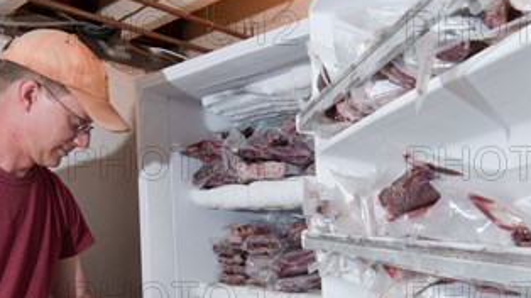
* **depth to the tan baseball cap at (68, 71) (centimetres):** 147.1
